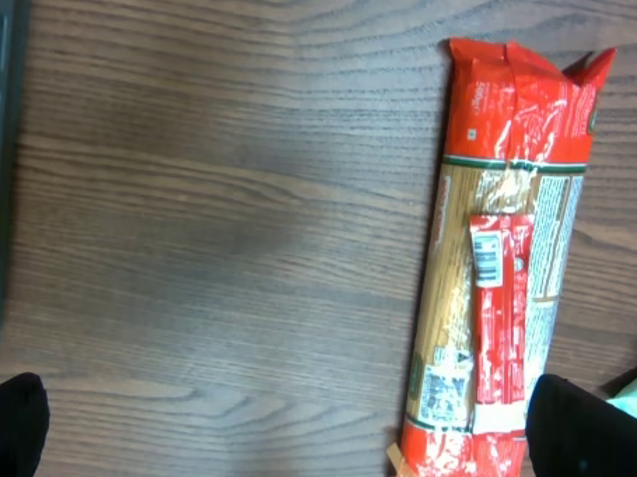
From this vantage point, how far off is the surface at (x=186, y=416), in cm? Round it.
about 33 cm

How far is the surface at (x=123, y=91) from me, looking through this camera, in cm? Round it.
about 26 cm

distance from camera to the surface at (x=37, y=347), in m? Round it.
about 0.30 m

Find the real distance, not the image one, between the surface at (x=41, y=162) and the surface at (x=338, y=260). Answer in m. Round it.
about 0.20 m

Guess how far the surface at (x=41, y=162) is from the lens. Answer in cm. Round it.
about 27 cm

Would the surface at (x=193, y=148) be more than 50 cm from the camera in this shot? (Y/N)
N

